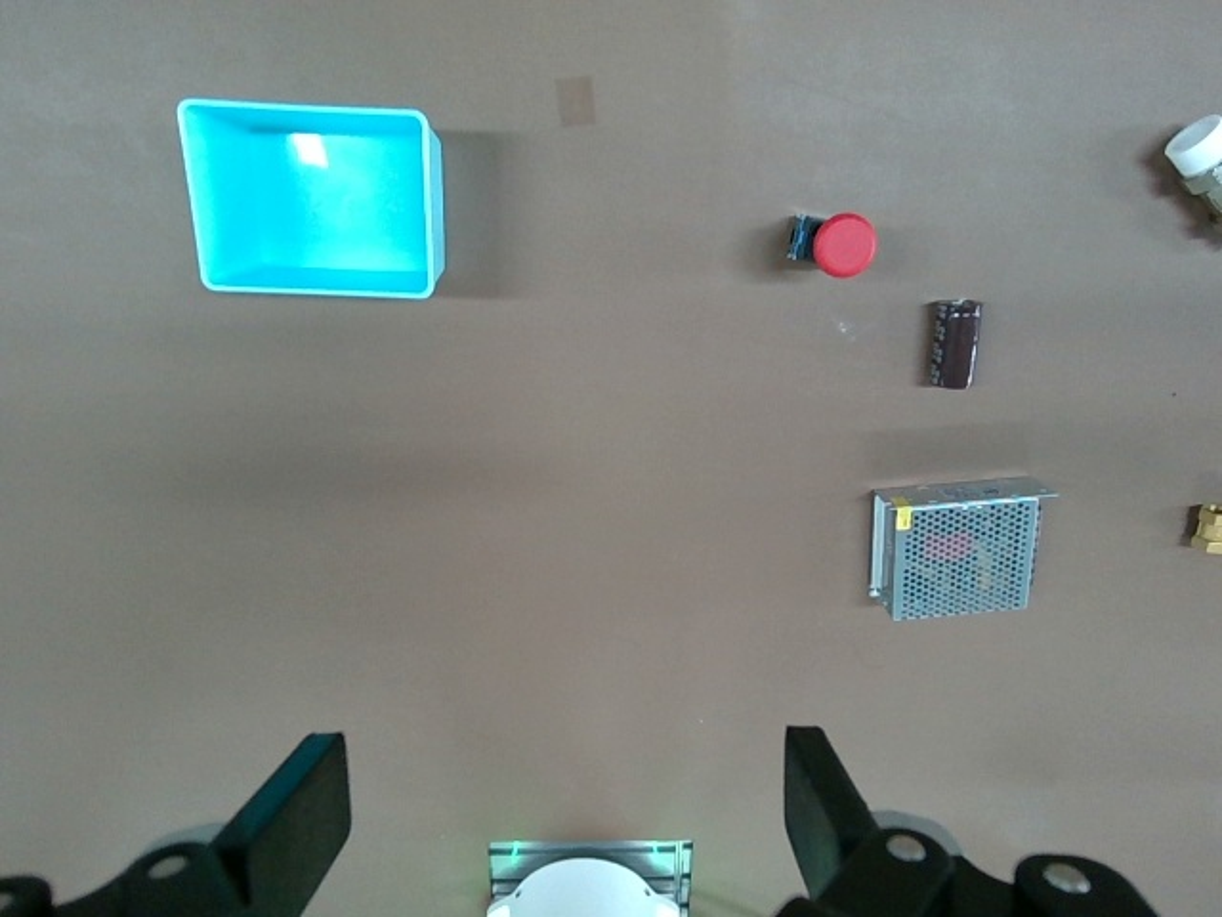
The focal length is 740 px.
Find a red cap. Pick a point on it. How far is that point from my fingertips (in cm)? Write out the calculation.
Where the fingertips would meet: at (570, 746), depth ~ 16.4 cm
Red cap: at (846, 239), depth ~ 45.4 cm
Ahead = object depth - fingertip depth = 45.4 - 16.4 = 29.0 cm
Right of the fingertips ~ 15.2 cm
Down from the fingertips ~ -20.2 cm
Total distance = sqrt(ahead**2 + right**2 + down**2) = sqrt(29.0**2 + 15.2**2 + (-20.2)**2) = 38.5 cm
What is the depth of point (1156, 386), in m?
0.566
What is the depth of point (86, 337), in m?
0.537
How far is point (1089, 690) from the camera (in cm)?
66.1
